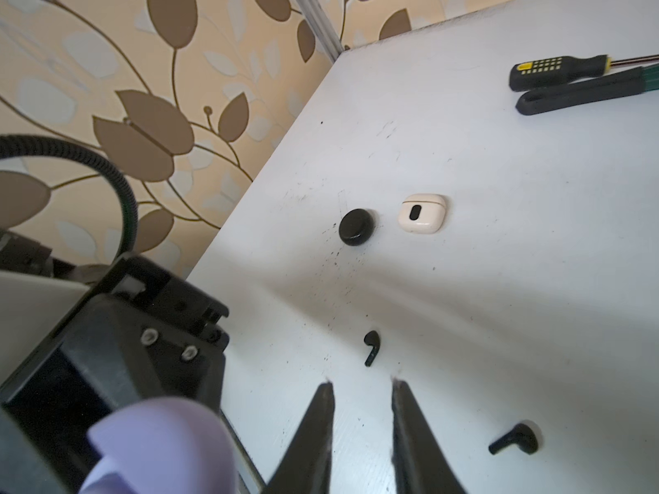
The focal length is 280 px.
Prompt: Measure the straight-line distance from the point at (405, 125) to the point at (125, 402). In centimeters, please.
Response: Around 43.2cm.

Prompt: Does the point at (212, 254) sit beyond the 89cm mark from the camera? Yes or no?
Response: no

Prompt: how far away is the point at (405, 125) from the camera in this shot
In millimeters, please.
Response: Approximately 419mm.

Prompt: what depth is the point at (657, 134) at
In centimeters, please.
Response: About 20.8cm.

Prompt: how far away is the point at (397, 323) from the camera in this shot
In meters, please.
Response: Roughly 0.280m from the viewpoint.

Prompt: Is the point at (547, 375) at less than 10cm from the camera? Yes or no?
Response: no

